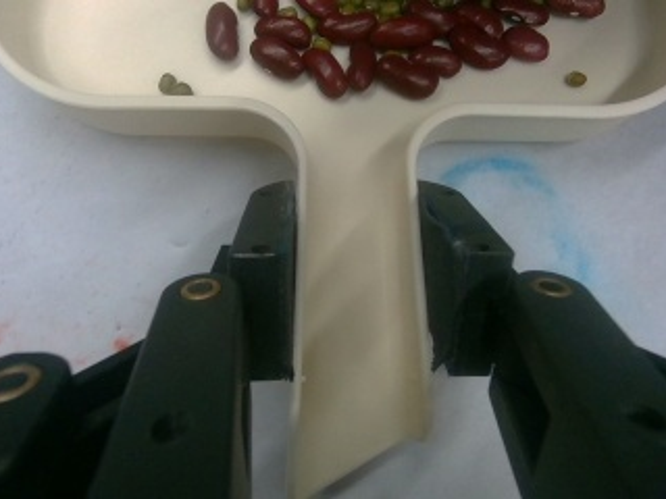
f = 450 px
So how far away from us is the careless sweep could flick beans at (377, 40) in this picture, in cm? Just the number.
11.6

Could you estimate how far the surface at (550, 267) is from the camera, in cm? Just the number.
11.8

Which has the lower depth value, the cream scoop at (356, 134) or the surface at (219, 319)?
surface at (219, 319)

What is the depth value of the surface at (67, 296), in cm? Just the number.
11.4

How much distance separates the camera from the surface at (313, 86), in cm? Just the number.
11.7

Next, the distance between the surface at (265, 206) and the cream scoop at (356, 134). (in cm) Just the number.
3.6

